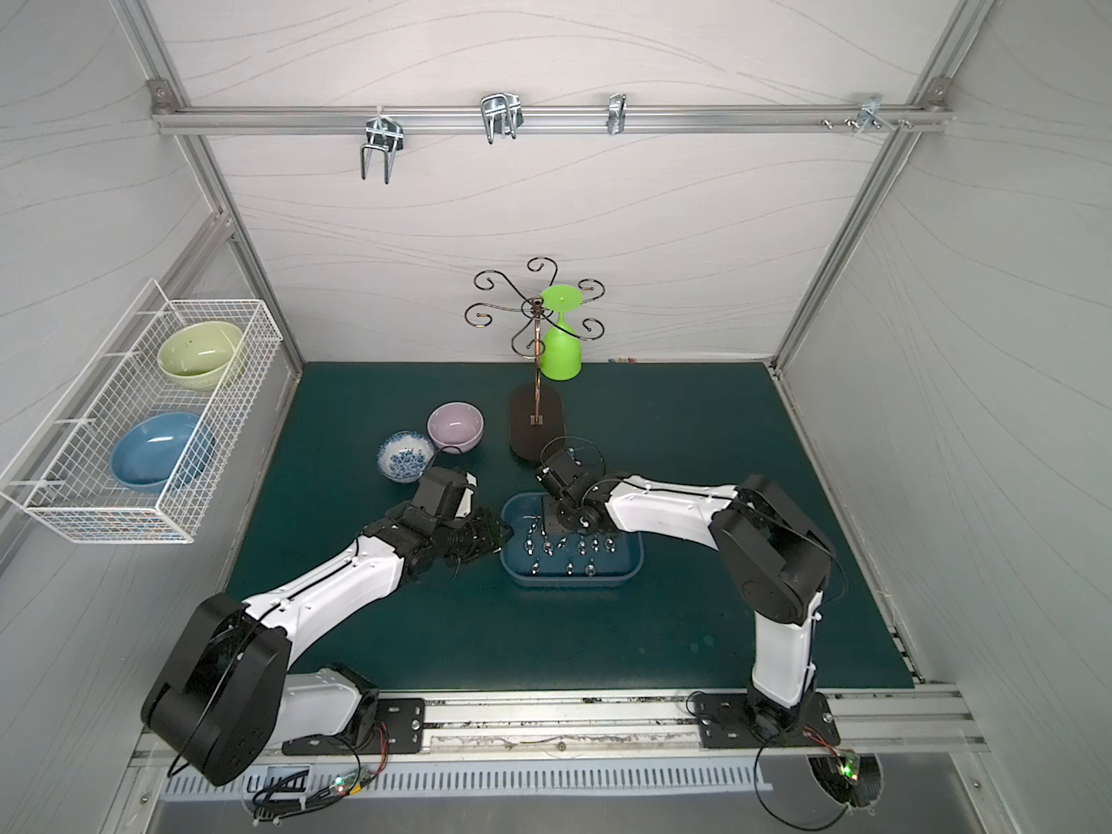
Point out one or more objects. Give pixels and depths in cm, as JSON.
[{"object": "copper cup tree stand", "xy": [538, 409], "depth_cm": 107.8}, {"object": "blue plastic storage box", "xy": [534, 554], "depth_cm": 91.2}, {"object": "aluminium base rail", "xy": [823, 725], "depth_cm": 75.1}, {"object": "blue floral ceramic bowl", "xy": [406, 456], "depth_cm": 105.3}, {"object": "pink ceramic bowl", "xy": [454, 427], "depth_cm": 107.0}, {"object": "green plastic goblet", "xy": [561, 348], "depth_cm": 94.7}]
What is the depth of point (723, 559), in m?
0.53
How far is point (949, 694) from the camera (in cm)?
79.8
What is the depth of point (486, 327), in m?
0.84
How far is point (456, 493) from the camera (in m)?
0.70
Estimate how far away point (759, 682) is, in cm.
65.1
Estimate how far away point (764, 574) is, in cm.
50.2
